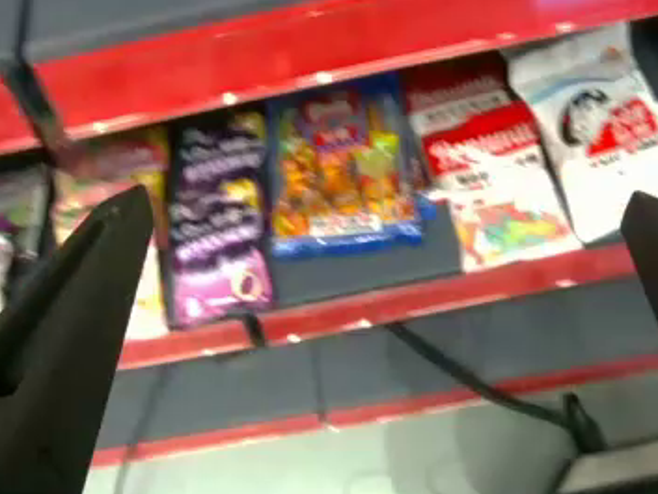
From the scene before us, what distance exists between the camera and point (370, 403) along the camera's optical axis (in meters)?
1.001

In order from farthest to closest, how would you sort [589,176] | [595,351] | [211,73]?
[595,351]
[589,176]
[211,73]

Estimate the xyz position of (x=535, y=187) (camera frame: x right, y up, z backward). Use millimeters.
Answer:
(219, 63, -635)

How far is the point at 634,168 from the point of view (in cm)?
62.7

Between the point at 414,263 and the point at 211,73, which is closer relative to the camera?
the point at 211,73

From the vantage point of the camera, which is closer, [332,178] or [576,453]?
[332,178]

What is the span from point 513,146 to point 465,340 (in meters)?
0.459

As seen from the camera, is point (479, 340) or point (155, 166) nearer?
point (155, 166)

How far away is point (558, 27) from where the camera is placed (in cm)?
28.7

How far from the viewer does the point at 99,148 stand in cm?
75.4

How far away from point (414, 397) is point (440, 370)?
0.205ft

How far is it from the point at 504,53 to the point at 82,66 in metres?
0.516

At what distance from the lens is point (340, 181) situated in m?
0.671

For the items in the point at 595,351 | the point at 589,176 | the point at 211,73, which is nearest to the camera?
the point at 211,73

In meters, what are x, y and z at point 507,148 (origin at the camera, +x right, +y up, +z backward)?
(0.191, 0.105, -0.639)

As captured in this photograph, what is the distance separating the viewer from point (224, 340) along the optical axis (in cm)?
67.6

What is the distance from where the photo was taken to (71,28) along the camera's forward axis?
29.2cm

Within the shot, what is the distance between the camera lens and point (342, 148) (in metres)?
0.686

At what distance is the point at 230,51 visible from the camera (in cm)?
29.2

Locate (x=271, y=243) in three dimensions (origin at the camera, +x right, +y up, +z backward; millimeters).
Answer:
(-64, 4, -680)

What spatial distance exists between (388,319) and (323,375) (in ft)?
1.276

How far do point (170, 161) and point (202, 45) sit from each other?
47.6cm

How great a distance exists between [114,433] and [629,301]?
2.921 feet
